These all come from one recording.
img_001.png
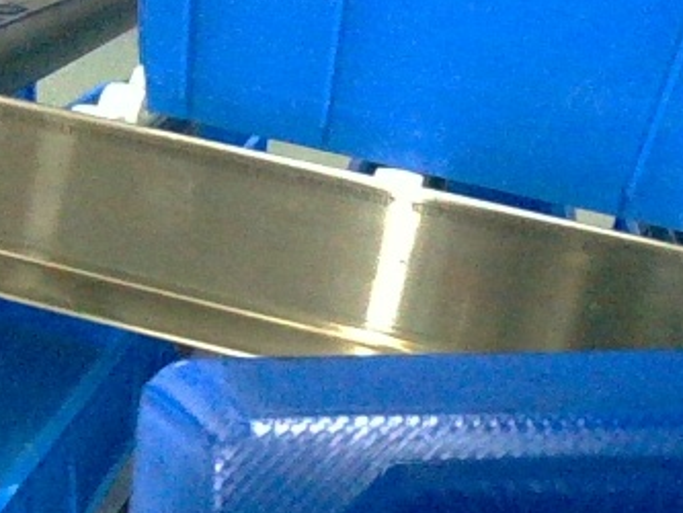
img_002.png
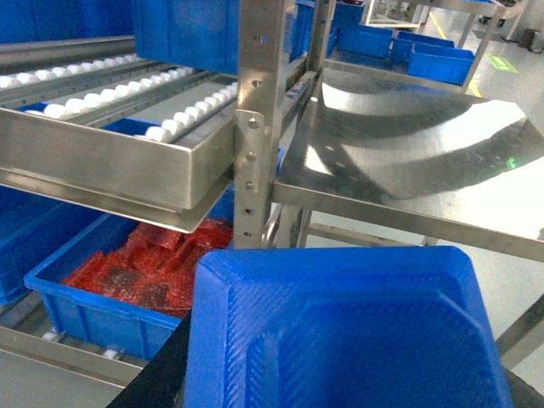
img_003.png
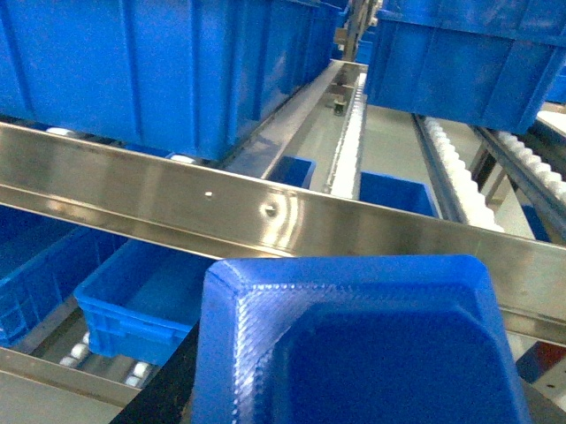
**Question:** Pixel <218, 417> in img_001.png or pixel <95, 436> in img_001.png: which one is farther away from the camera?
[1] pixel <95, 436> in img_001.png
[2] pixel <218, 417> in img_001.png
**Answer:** [1]

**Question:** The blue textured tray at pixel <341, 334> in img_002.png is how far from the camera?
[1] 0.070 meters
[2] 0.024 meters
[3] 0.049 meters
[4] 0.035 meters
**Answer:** [1]

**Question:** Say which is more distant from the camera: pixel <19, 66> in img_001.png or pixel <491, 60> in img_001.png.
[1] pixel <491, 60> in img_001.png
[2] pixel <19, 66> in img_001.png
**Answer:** [2]

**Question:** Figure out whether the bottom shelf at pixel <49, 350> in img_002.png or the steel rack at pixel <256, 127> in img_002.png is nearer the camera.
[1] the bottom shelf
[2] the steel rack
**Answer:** [2]

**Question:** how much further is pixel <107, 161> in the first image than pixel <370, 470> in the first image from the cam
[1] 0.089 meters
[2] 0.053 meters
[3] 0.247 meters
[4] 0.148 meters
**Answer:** [3]

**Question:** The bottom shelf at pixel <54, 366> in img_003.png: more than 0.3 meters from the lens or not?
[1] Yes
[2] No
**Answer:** [1]

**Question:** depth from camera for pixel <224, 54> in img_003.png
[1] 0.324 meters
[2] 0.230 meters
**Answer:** [1]

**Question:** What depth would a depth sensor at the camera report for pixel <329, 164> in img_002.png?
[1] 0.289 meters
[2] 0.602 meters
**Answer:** [2]

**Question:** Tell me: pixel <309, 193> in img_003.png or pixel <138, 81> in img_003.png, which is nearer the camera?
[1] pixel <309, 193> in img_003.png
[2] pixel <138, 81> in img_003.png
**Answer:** [1]

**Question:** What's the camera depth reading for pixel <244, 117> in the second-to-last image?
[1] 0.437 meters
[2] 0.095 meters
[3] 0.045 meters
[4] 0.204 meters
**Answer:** [1]

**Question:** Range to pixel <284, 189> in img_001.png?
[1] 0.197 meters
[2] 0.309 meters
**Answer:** [2]

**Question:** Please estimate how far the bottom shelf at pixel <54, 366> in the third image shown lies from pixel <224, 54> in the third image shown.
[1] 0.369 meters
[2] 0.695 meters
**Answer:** [2]

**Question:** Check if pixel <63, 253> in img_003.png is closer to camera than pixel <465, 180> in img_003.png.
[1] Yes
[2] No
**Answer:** [2]

